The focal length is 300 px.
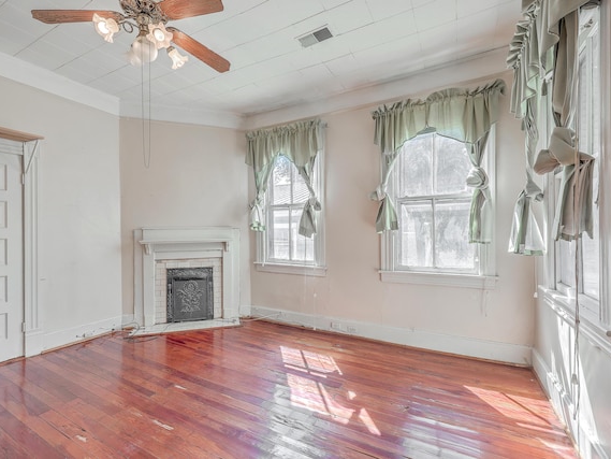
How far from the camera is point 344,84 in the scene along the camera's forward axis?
3.33m

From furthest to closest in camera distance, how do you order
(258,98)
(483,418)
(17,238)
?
(258,98) > (17,238) > (483,418)

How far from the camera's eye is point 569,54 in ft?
4.83

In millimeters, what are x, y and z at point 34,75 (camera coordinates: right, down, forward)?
(-2690, -1524, 3006)

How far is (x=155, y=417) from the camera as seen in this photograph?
6.50 ft

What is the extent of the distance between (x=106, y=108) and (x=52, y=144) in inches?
30.8

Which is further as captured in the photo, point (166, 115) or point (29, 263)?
point (166, 115)

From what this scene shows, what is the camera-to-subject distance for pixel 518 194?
2.67m

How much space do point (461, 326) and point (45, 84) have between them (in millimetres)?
4807

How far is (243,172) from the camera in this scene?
4.26 metres

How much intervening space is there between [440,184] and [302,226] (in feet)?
5.22

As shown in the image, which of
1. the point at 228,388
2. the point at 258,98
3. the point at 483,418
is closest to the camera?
the point at 483,418

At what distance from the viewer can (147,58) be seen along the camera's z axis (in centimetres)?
188

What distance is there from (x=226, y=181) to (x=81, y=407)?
284 cm

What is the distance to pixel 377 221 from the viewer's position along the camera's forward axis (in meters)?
3.21

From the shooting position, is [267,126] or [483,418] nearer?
[483,418]

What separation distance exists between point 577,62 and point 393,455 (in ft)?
7.13

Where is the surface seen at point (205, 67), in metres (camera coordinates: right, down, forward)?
(-0.99, -1.60, 2.99)

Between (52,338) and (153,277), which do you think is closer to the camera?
(52,338)

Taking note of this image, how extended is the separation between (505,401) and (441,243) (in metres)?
1.40

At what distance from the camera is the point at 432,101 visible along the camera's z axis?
2.94 meters

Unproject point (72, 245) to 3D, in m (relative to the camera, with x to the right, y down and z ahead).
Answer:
(-2.57, 0.18, 3.33)

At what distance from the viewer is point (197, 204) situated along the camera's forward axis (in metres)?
4.06
